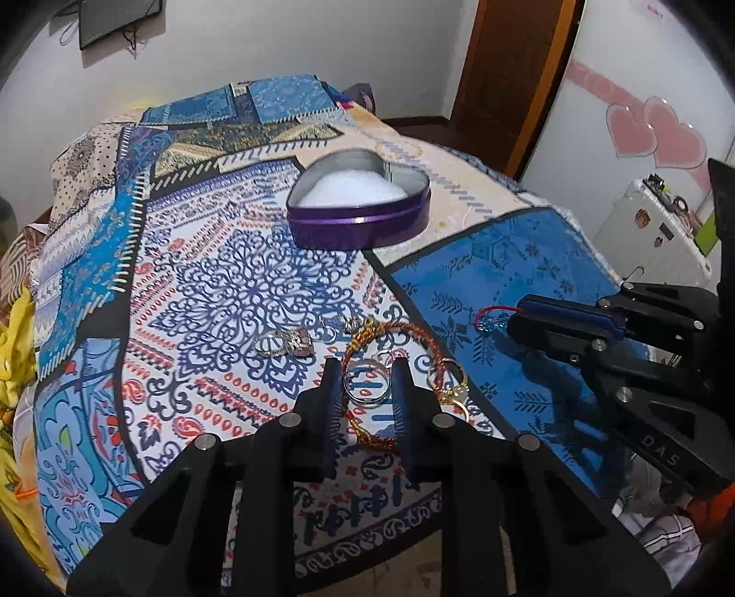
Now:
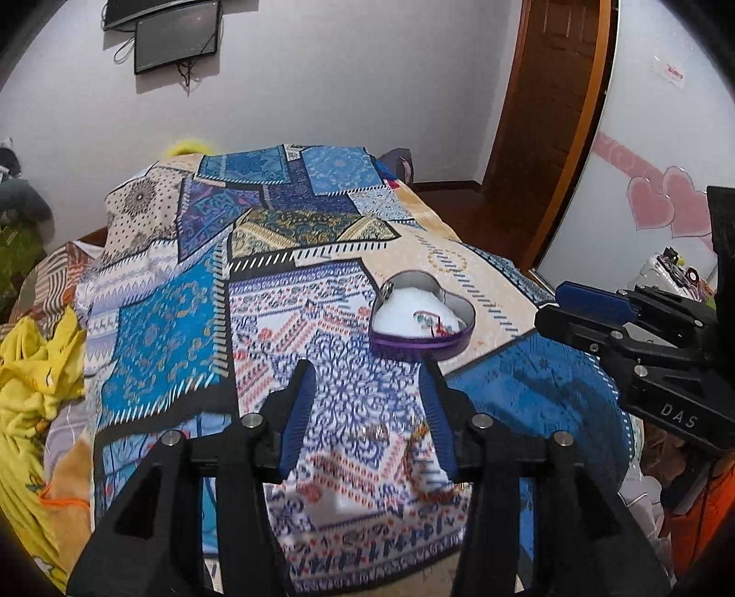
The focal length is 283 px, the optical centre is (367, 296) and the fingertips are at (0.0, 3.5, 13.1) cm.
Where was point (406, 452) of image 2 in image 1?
[340, 373]
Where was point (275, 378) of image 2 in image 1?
[179, 289]
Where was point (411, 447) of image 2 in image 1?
[348, 364]
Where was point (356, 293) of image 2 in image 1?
[285, 187]
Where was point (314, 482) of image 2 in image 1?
[195, 416]
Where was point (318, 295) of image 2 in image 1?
[241, 196]
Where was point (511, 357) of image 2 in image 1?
[487, 239]
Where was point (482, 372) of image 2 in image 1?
[447, 257]
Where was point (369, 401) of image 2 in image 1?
[288, 302]
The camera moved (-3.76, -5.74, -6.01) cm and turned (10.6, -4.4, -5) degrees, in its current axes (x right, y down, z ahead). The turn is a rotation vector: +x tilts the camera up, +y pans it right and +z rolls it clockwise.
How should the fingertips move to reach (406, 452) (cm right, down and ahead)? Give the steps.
Same point in image 1: (340, 373)
Lens distortion: too large to triangulate
Depth by eye ≈ 19.0 cm
Right of the camera ≈ 2.9 cm
Down from the camera ≈ 11.9 cm
From the fingertips = (right, down, depth) − fingertips = (2.9, 11.9, 19.0) − (0.0, 3.5, 13.1) = (2.9, 8.4, 5.9) cm
Would closing now pinch that exact spot? no
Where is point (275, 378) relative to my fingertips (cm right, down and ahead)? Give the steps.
Same point in image 1: (179, 289)
Lens distortion: too large to triangulate
Depth by eye ≈ 23.5 cm
Right of the camera ≈ -8.2 cm
Down from the camera ≈ 7.3 cm
From the fingertips = (right, down, depth) − fingertips = (-8.2, 7.3, 23.5) − (0.0, 3.5, 13.1) = (-8.2, 3.8, 10.4) cm
Would closing now pinch that exact spot? no
